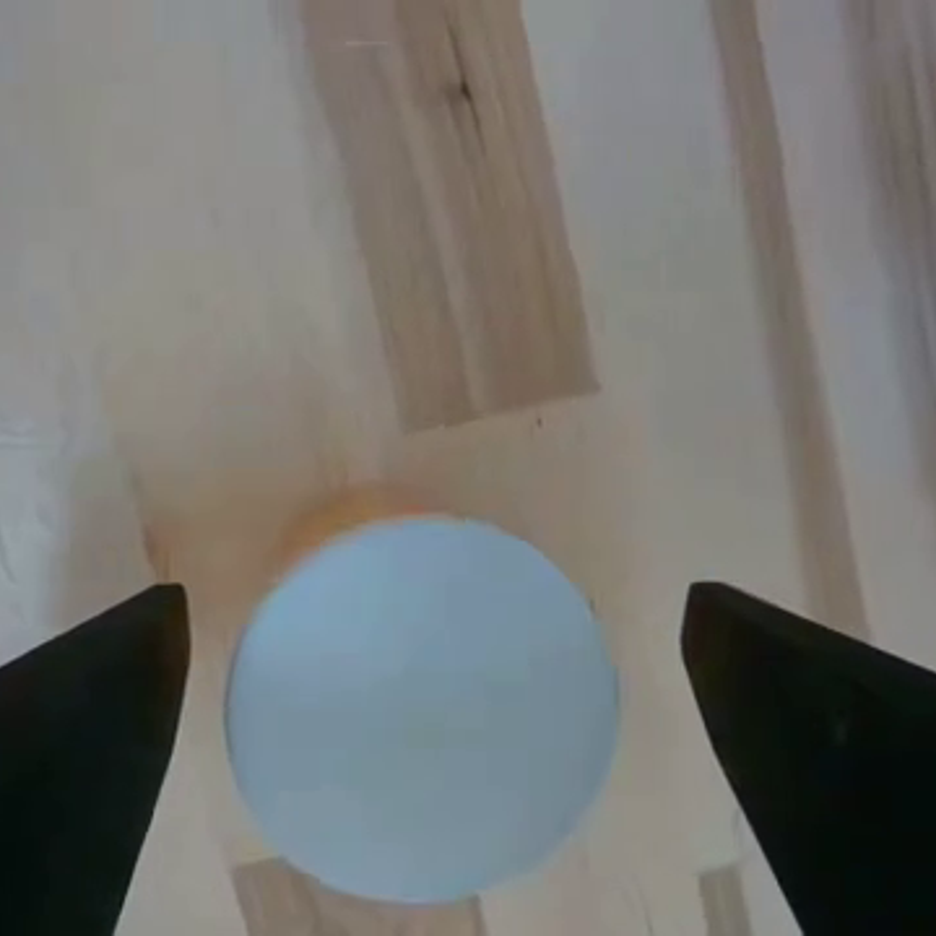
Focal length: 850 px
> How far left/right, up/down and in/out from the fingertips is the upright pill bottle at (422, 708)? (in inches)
Left: 0.2 in, then down: 0.1 in, then back: 0.7 in.
